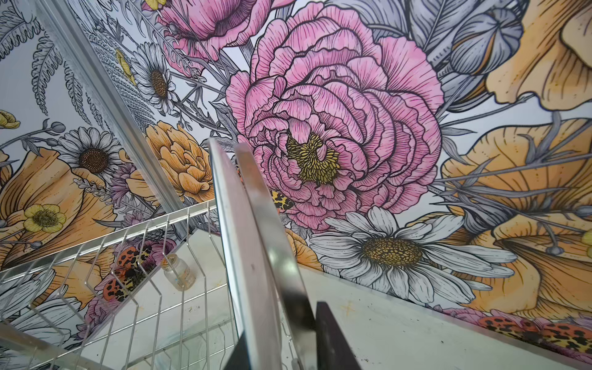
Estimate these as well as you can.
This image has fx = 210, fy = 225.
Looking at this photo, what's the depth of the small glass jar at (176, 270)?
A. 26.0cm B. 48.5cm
B
